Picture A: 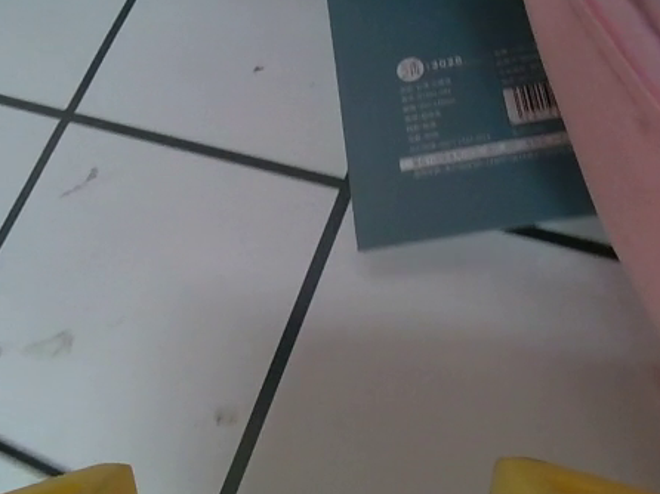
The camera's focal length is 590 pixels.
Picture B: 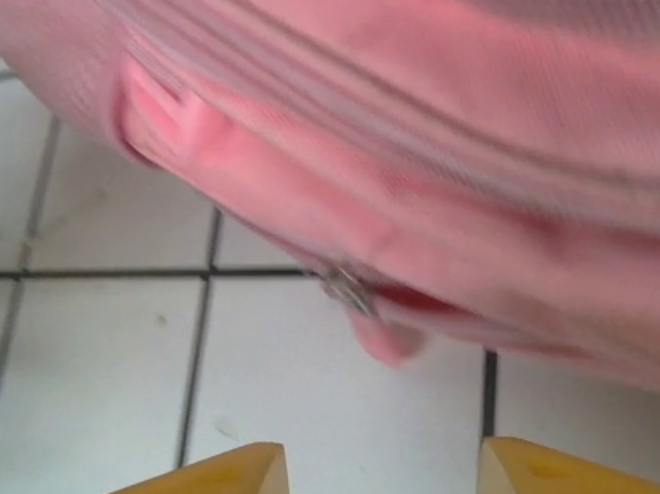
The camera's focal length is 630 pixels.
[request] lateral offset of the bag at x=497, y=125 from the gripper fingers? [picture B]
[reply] Right: 1.8cm
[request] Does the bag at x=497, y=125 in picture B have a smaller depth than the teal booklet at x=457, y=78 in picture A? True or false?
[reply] True
